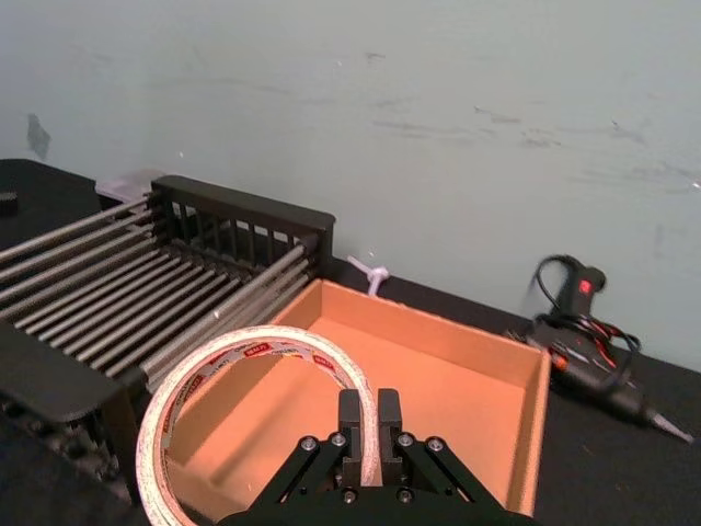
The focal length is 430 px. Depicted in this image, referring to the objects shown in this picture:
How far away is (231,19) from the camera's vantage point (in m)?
0.450

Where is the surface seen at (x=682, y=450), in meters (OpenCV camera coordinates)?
(0.229, 0.126, 0.296)

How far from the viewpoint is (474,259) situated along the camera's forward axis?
433 mm

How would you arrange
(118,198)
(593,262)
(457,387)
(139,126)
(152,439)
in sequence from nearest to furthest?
(152,439) → (457,387) → (593,262) → (118,198) → (139,126)

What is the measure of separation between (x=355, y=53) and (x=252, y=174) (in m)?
0.198

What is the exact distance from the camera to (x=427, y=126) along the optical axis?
1.304 feet

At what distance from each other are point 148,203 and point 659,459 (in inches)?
19.18

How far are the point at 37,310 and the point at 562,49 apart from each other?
484mm

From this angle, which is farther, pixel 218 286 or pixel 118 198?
pixel 118 198

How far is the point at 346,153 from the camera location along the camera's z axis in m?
0.451

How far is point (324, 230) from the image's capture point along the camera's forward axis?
374 mm

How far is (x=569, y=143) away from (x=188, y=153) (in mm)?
453

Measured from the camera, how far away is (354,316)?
0.387 meters

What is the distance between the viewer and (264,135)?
0.493 metres

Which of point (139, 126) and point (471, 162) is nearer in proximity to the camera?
point (471, 162)

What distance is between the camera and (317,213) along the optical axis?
0.398 metres

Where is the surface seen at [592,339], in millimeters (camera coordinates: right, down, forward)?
(185, 54, 331)

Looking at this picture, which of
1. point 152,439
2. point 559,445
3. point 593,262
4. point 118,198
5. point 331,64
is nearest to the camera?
point 152,439

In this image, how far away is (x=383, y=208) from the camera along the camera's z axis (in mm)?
458

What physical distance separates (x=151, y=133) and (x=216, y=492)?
1.701 feet

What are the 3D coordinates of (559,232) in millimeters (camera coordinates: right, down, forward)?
(184, -33, 383)

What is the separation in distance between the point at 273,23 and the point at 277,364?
333mm
